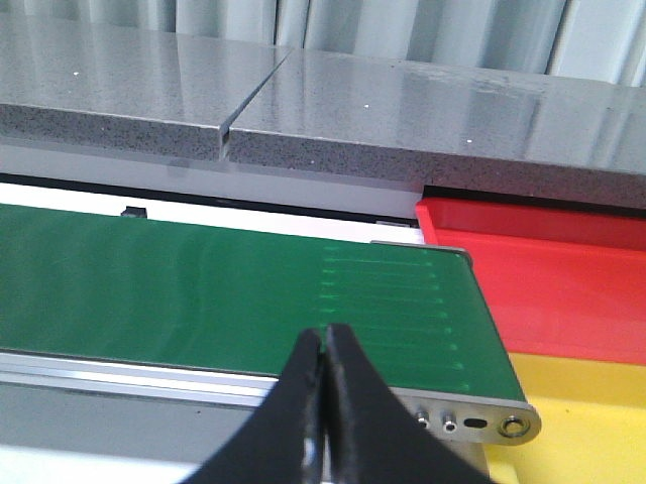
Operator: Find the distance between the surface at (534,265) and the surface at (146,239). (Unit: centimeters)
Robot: Somewhere around 37cm.
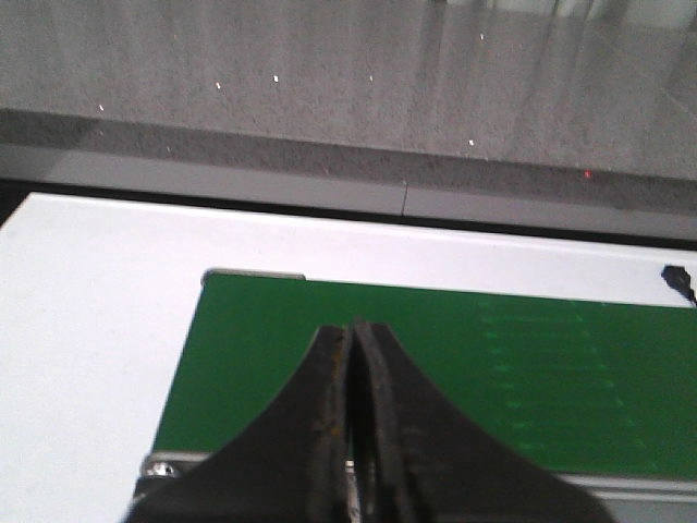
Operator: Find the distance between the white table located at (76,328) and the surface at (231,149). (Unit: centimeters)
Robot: Somewhere around 23cm.
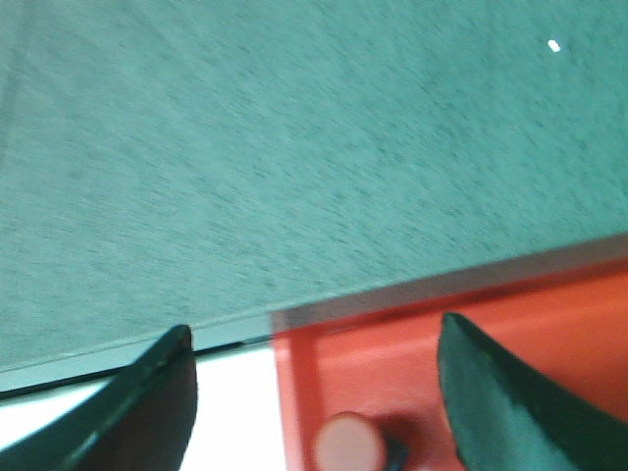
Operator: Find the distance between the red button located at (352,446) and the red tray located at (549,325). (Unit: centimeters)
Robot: Somewhere around 15cm.
